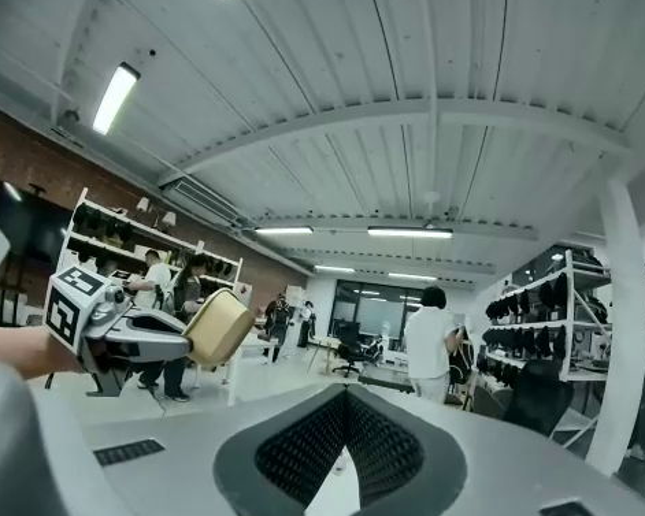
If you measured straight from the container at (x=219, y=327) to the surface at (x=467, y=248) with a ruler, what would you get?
About 4.52 meters.
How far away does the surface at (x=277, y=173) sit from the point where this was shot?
About 2.91 meters.
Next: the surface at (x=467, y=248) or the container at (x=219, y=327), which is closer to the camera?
The container at (x=219, y=327).
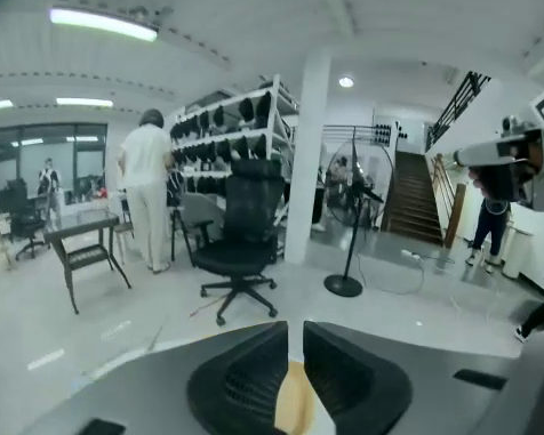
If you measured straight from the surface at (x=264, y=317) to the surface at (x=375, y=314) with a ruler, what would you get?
About 0.99 meters.
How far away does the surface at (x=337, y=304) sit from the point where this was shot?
About 1.40 meters.
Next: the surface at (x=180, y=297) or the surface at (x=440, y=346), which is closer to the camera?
The surface at (x=440, y=346).
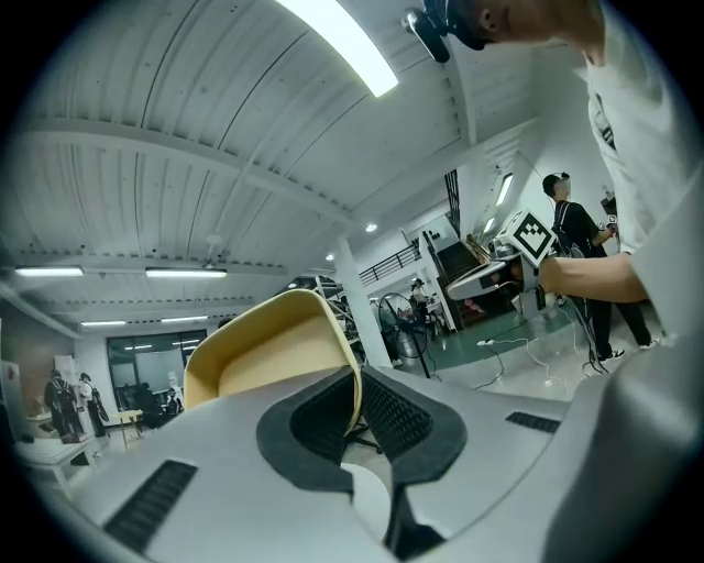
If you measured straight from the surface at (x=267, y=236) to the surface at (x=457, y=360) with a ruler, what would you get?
About 3.42 meters.
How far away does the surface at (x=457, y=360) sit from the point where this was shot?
About 1.98 meters.
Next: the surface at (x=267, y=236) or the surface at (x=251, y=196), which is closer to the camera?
The surface at (x=251, y=196).
